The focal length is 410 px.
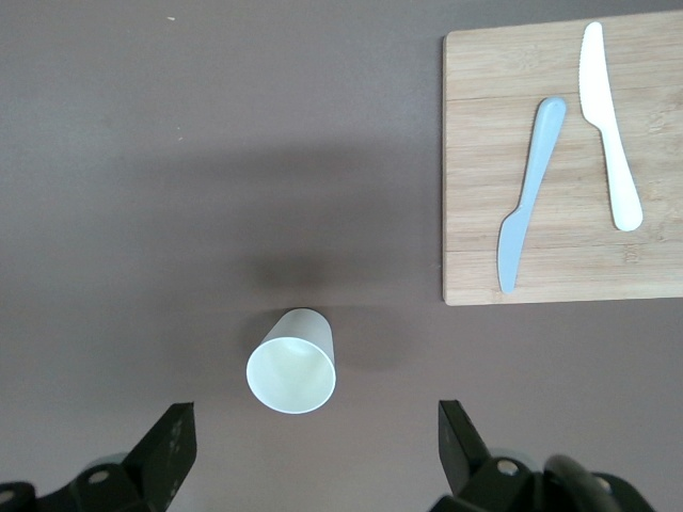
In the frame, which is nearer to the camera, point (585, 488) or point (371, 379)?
point (585, 488)

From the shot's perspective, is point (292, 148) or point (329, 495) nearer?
point (292, 148)

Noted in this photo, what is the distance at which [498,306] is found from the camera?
40.7 centimetres

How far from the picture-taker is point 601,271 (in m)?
0.379

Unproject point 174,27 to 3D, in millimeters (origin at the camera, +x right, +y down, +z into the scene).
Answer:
(-145, -197, 349)

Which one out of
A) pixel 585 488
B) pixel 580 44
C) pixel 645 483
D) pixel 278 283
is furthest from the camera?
pixel 645 483

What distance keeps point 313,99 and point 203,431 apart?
0.380 m

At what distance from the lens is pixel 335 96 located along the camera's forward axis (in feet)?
1.176

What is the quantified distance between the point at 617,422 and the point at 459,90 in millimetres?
384

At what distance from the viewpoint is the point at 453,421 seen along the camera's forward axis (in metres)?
0.129

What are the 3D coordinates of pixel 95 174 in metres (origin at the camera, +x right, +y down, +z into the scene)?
(-0.237, -0.080, 0.391)

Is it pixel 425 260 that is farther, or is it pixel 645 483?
pixel 645 483

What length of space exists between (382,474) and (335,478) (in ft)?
0.182

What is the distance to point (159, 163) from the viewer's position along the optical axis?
38.4 cm

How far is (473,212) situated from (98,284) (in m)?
0.380

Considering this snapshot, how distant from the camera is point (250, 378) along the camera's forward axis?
35.7 cm

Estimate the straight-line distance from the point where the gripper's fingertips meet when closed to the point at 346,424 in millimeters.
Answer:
320

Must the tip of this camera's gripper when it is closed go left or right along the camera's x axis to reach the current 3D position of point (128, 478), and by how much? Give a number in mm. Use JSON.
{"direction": "left", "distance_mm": 44}

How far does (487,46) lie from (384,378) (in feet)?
1.070

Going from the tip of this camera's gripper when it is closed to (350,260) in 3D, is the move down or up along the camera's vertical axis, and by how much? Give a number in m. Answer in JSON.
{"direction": "up", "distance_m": 0.057}

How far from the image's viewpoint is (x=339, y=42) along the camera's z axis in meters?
0.345

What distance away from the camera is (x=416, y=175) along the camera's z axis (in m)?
0.375

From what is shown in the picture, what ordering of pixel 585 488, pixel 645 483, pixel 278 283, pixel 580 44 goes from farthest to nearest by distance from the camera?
pixel 645 483
pixel 278 283
pixel 580 44
pixel 585 488

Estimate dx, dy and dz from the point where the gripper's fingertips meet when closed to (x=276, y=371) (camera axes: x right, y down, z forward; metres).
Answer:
(-0.053, 0.049, 0.230)

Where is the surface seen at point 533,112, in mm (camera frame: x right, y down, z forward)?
(159, -122, 344)

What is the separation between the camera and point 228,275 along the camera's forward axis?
41.4 cm

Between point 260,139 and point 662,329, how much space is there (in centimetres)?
42.9
